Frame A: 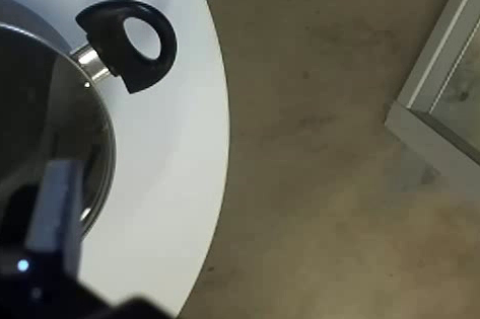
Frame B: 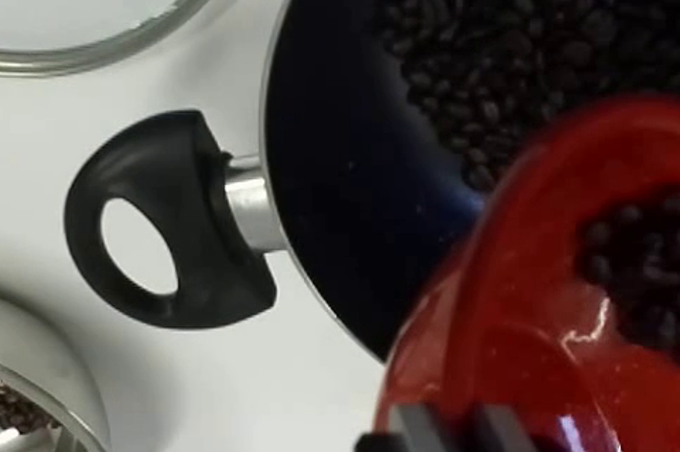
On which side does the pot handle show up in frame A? left
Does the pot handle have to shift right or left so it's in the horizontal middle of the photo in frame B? right
